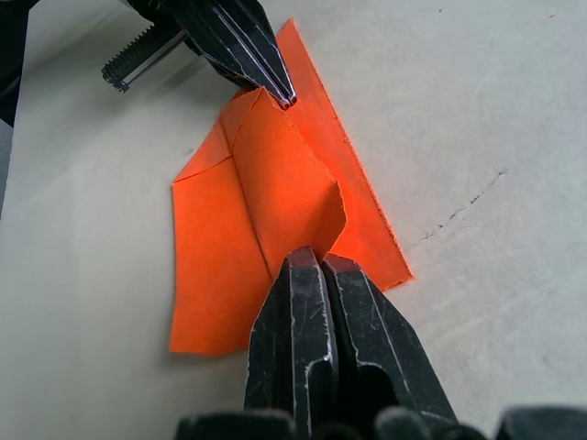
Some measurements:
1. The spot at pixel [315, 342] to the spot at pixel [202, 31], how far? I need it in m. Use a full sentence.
The real-world distance between the spot at pixel [315, 342] and the spot at pixel [202, 31] is approximately 0.13 meters.
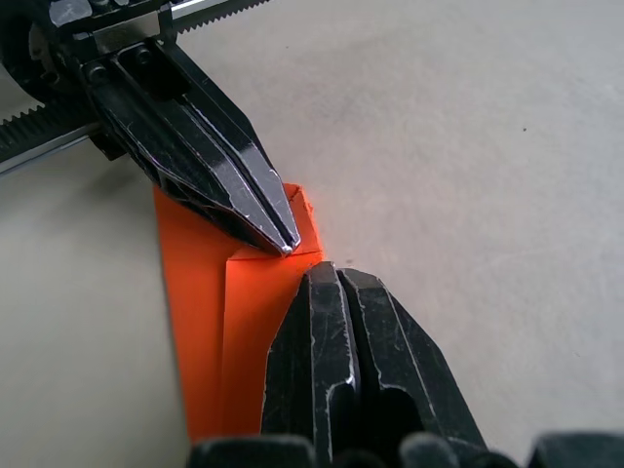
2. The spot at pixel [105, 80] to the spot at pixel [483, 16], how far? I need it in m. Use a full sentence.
The real-world distance between the spot at pixel [105, 80] and the spot at pixel [483, 16] is approximately 0.16 meters.
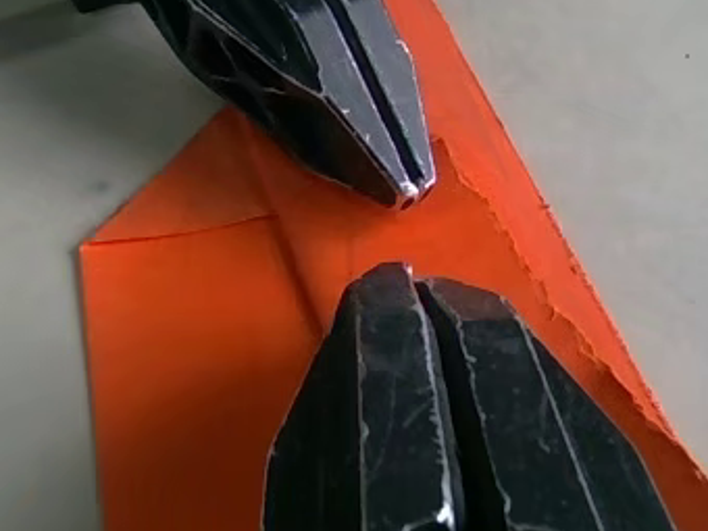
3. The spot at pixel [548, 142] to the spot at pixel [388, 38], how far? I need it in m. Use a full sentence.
The real-world distance between the spot at pixel [548, 142] and the spot at pixel [388, 38] is approximately 0.03 meters.
